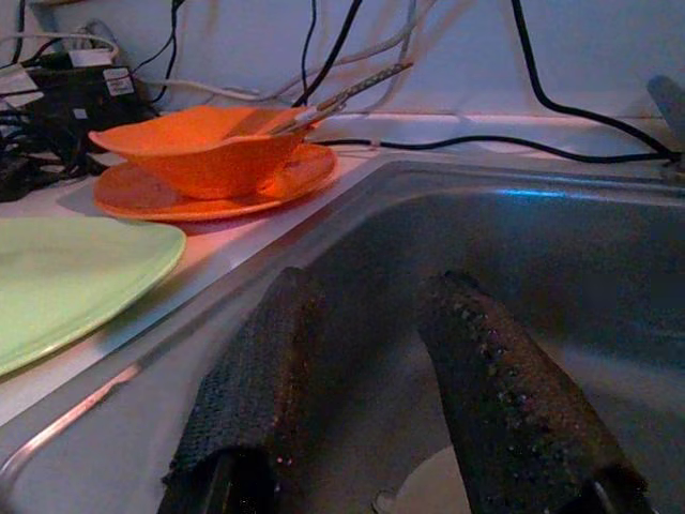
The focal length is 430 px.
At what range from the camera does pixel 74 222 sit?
33.6 cm

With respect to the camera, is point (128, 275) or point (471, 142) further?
point (471, 142)

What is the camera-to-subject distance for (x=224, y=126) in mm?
443

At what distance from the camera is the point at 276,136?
1.050ft

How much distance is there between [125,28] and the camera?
2.011 ft

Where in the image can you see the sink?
[599, 268]

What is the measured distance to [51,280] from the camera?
0.875 ft

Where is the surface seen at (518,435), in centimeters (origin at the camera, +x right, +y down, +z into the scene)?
(2.6, 2.6, 6.1)

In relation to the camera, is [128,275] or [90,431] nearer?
[90,431]

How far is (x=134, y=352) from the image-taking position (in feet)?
0.663

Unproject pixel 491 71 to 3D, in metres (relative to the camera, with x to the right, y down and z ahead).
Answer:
(0.146, -0.173, 0.407)

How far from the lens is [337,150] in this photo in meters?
0.490

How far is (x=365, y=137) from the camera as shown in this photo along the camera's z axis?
0.498 meters

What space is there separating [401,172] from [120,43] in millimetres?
495

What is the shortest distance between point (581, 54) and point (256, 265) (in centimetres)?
33.2

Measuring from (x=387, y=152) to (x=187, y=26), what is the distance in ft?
1.047

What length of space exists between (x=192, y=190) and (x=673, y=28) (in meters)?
0.403
